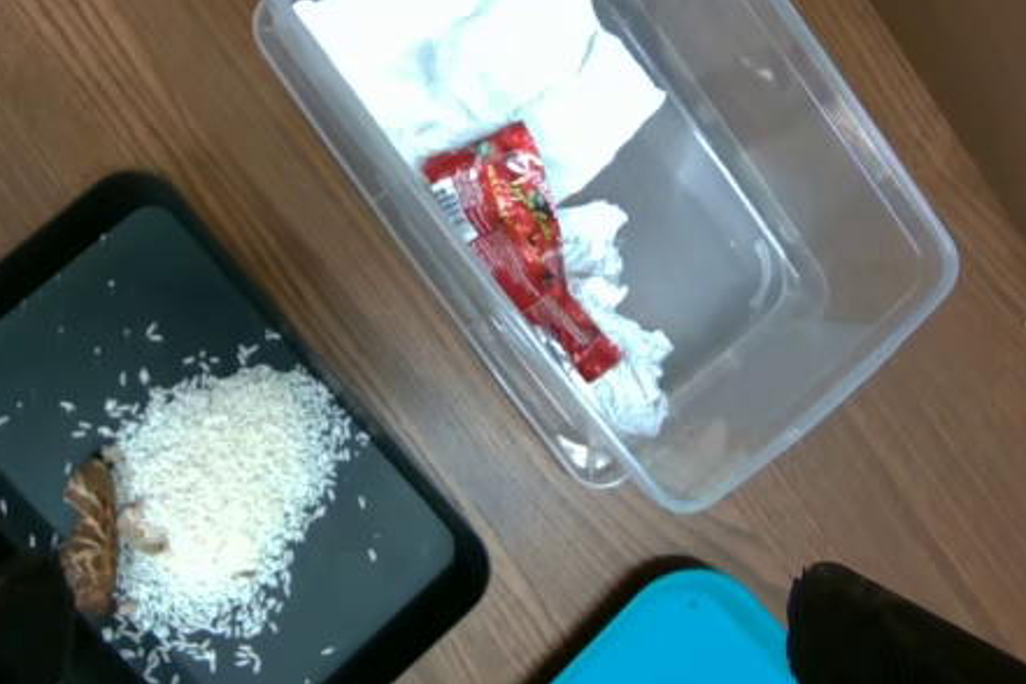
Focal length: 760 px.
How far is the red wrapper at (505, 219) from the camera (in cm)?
37.8
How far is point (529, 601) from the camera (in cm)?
41.6
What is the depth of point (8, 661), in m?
0.082
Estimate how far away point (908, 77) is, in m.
0.464
